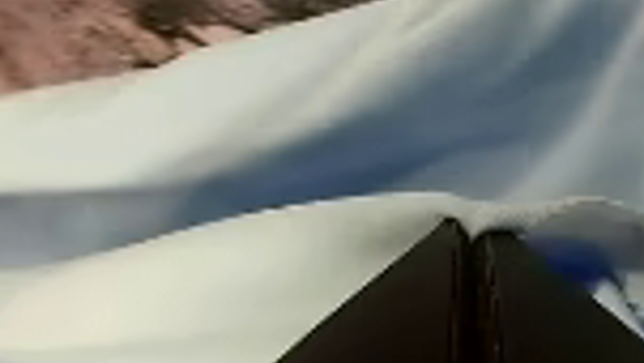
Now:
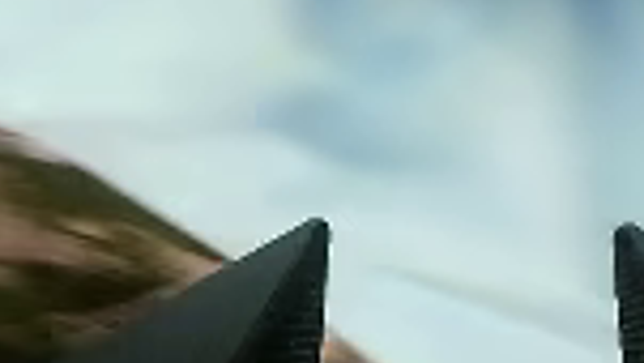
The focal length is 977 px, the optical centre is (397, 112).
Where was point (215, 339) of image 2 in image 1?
on the gripper
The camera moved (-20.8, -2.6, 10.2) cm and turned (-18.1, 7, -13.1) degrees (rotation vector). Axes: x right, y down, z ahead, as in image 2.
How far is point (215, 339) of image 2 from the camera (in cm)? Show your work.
Match in image 1: it moves with the camera, so can't triangulate
Depth ≈ 12.4 cm
